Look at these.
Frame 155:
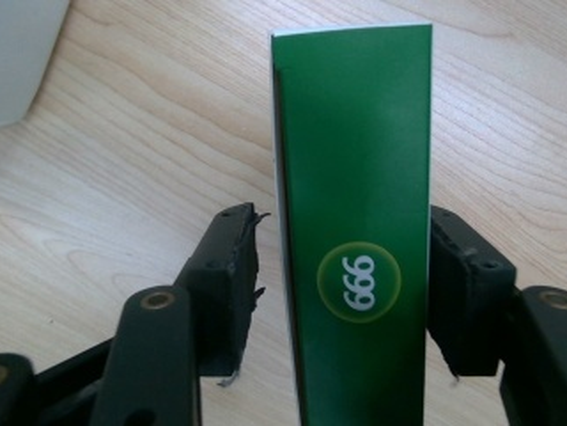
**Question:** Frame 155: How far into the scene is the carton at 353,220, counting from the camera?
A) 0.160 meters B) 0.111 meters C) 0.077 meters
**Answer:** C

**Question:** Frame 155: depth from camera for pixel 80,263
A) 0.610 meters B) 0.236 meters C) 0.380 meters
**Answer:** B

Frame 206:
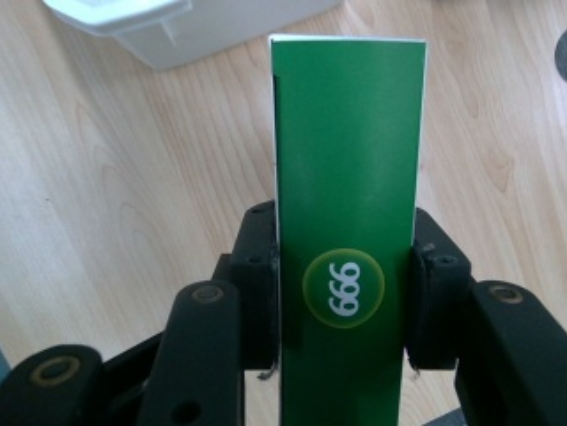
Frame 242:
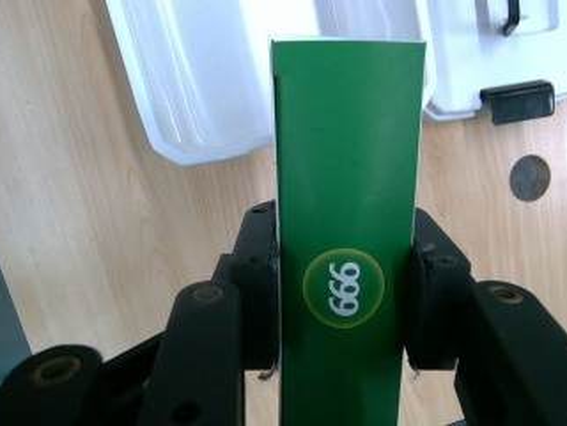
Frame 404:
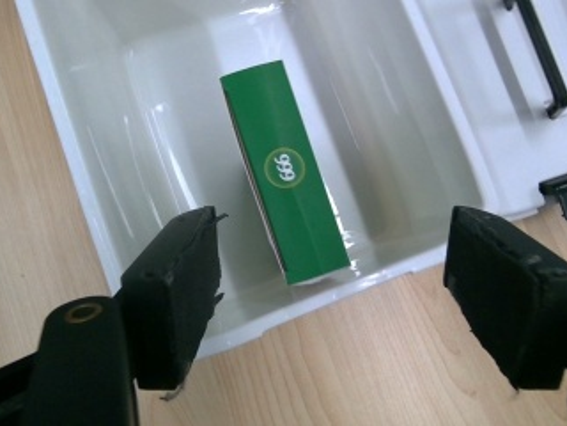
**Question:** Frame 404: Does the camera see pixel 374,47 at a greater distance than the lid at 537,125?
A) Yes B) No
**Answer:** B

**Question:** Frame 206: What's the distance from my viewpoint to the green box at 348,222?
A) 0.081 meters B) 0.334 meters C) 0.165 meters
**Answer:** A

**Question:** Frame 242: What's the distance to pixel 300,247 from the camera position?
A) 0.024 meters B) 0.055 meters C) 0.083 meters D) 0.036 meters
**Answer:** C

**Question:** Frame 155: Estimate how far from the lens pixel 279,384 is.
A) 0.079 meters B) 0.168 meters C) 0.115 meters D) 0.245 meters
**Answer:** D

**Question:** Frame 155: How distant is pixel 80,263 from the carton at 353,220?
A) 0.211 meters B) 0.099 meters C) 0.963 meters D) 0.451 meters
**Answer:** A

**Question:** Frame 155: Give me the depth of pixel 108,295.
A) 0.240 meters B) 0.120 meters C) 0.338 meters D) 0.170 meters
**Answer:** A

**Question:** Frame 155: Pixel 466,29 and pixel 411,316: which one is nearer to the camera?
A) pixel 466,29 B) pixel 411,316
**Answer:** B

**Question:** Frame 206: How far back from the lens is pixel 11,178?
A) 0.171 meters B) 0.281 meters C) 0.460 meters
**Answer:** B

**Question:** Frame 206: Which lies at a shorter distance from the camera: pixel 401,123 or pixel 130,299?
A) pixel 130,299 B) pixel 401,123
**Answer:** B

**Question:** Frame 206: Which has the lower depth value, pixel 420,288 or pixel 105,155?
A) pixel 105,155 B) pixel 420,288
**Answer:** B

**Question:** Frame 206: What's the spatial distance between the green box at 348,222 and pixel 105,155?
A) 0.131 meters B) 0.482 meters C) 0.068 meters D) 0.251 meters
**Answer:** D

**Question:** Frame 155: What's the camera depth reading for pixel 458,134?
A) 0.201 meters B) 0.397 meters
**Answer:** A

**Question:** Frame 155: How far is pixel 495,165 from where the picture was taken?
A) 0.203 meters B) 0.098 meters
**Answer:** A

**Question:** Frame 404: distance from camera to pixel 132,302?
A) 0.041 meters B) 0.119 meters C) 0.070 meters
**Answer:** C

